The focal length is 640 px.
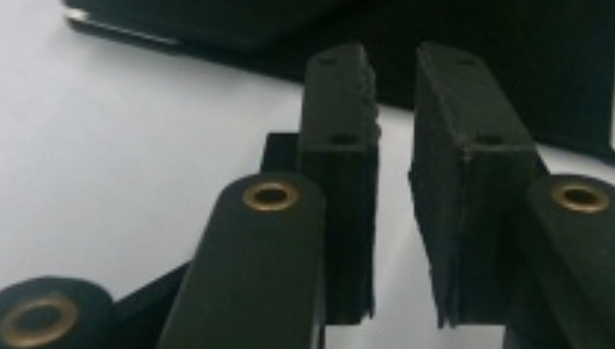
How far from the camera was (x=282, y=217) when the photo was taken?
71mm

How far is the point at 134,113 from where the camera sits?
151mm

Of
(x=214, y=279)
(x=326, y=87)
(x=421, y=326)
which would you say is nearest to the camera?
(x=214, y=279)

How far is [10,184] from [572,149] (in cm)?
12.4

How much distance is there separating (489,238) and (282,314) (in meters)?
0.03

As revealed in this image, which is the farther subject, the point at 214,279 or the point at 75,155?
the point at 75,155

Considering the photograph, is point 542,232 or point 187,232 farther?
point 187,232

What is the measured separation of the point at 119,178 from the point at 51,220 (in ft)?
0.05

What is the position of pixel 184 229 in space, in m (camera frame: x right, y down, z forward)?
(-0.025, 0.011, 0.138)

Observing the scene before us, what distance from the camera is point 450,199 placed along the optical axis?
0.08 m

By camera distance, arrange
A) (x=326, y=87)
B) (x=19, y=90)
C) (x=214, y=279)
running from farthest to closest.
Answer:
(x=19, y=90) → (x=326, y=87) → (x=214, y=279)

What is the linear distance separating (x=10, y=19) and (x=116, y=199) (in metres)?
0.06

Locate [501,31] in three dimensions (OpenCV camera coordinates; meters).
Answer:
(0.050, -0.037, 0.159)

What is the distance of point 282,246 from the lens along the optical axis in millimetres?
67

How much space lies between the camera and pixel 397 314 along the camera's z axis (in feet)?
0.42

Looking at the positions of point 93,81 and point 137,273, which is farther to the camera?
point 93,81

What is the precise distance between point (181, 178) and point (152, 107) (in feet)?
0.07

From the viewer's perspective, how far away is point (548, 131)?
143mm

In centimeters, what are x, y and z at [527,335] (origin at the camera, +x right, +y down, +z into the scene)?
(2.6, 1.9, 7.6)

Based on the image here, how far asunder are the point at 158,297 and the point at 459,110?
0.147ft

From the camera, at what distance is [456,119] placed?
0.274ft

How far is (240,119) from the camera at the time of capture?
150mm

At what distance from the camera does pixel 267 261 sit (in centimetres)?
6.5
